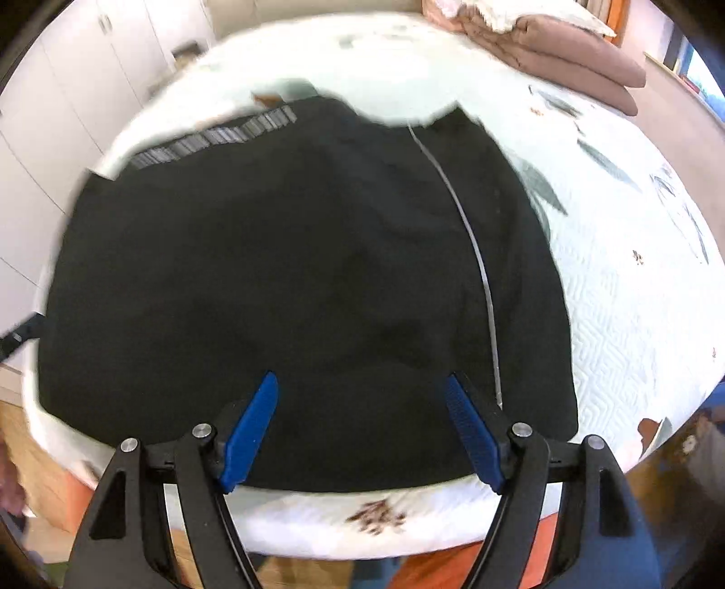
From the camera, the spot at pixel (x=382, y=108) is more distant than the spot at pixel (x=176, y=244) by 20.0 cm.
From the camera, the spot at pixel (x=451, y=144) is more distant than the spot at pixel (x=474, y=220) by 3.9 cm.
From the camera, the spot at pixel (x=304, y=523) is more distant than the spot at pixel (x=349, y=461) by 3.2 cm.
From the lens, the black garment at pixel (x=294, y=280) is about 15.1 cm away.
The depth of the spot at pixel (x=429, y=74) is 42.0 cm.
